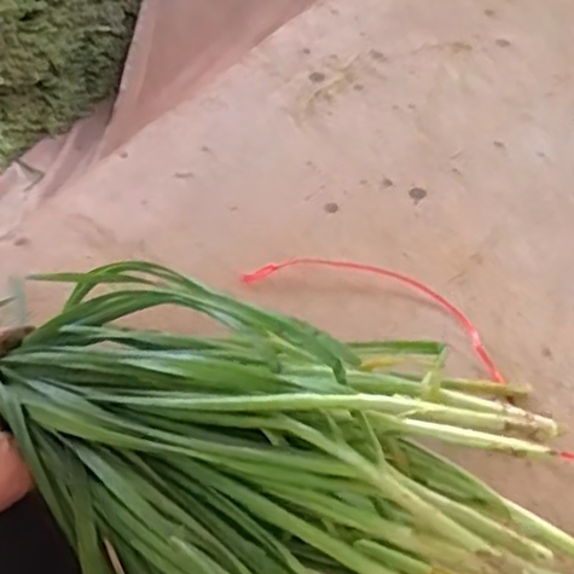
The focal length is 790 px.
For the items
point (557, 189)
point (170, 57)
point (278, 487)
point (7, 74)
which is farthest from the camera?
point (170, 57)

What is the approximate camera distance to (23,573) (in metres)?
0.62

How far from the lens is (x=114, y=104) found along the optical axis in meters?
1.33

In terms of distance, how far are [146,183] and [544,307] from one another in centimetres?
31.6

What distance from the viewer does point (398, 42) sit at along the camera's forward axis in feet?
2.51

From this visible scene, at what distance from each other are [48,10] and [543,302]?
93.5 centimetres

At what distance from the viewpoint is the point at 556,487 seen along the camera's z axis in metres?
0.45

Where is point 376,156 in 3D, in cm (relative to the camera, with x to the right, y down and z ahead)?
(7.3, -10.6, 65.0)

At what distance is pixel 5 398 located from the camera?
38.5 cm

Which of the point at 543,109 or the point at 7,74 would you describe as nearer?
the point at 543,109

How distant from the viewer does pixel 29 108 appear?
50.32 inches

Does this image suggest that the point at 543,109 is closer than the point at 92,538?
No

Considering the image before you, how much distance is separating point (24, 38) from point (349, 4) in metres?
0.58

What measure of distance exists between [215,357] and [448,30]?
55.0 centimetres

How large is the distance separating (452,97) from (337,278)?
0.25 metres

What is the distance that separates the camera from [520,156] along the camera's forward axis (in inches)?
25.53

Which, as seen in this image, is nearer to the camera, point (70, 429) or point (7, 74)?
point (70, 429)

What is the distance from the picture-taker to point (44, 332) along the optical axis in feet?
1.33

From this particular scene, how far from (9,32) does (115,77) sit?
0.26 meters

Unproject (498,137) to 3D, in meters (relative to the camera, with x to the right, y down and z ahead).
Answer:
(0.176, -0.125, 0.662)

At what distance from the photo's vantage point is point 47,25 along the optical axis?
47.27 inches

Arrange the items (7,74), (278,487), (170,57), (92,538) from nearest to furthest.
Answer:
(278,487) < (92,538) < (7,74) < (170,57)

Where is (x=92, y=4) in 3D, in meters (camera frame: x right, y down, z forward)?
(-0.301, -0.437, 1.248)
